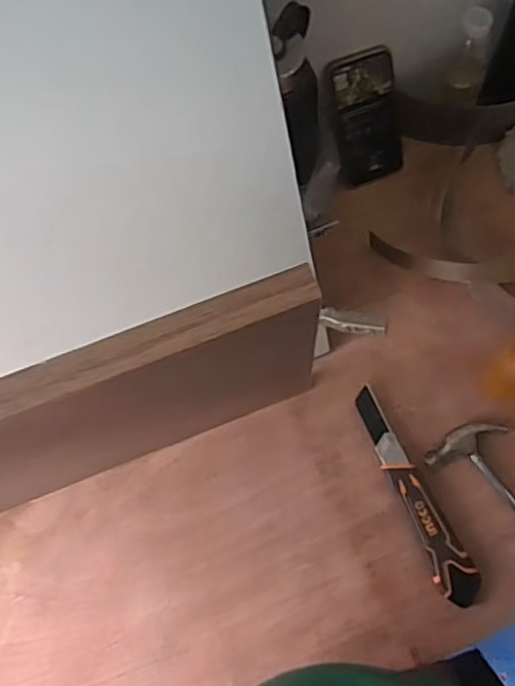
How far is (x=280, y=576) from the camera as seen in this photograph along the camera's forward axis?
707 mm

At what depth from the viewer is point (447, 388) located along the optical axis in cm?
73.3

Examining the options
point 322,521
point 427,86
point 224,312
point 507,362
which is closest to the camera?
point 224,312

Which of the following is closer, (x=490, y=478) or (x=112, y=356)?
(x=112, y=356)

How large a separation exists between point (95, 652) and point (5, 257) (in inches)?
17.50

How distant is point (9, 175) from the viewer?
479mm

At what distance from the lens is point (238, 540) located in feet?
2.36

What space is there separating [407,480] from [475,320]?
0.20 meters

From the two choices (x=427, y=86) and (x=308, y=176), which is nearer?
(x=308, y=176)

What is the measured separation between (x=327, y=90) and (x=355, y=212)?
15.3cm

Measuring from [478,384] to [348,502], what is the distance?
20.1 cm

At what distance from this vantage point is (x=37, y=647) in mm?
718

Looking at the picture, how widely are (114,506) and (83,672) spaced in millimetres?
171

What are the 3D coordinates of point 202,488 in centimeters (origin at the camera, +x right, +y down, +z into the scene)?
(-6.0, 16.4, 73.6)

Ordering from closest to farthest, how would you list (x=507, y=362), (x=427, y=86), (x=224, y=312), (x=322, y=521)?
(x=224, y=312) < (x=507, y=362) < (x=322, y=521) < (x=427, y=86)

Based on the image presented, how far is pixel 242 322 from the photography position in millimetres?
339

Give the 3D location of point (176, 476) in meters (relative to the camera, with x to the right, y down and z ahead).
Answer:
(-0.090, 0.152, 0.744)

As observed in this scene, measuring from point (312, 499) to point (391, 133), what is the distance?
459 millimetres

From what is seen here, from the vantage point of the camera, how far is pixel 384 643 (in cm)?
67.4

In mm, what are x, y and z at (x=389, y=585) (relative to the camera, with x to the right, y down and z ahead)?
(144, 262, 688)

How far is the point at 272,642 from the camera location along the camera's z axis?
0.69 metres

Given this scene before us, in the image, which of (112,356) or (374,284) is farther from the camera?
(374,284)

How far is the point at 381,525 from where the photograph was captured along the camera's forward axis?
2.308 feet
